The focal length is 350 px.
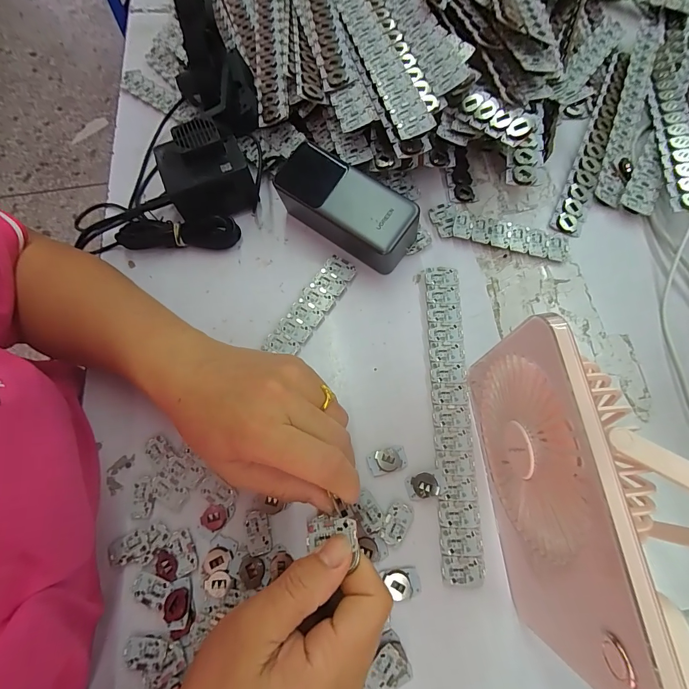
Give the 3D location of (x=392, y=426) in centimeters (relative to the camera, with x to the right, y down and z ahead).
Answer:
(3.9, 6.8, 29.0)

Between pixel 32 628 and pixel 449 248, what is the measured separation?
382 mm

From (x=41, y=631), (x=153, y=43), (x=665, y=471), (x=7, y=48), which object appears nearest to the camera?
(x=665, y=471)

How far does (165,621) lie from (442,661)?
194 millimetres

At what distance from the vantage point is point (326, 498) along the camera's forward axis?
19.7 centimetres

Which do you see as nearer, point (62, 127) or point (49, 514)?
point (49, 514)

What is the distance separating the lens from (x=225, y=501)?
0.894 feet

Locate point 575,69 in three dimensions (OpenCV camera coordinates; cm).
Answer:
(25.4, -30.1, 38.7)

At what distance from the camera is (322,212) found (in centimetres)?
30.4

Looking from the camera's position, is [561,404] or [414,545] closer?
[561,404]

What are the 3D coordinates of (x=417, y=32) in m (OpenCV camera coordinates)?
(0.066, -0.281, 0.317)

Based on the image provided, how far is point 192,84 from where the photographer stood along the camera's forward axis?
14.34 inches

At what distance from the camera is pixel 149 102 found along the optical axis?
41.5cm

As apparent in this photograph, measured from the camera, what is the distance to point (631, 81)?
376mm

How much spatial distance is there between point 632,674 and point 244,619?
166mm

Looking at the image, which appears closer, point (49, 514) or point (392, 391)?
point (49, 514)

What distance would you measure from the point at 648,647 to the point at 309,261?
0.32 meters

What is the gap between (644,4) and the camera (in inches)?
16.58

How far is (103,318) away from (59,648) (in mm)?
191

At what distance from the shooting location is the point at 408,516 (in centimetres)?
26.5

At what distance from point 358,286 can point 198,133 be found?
0.664 ft

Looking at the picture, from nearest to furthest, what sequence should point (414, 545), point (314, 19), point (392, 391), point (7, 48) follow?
point (414, 545) < point (392, 391) < point (314, 19) < point (7, 48)

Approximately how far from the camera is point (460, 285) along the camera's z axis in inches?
12.70
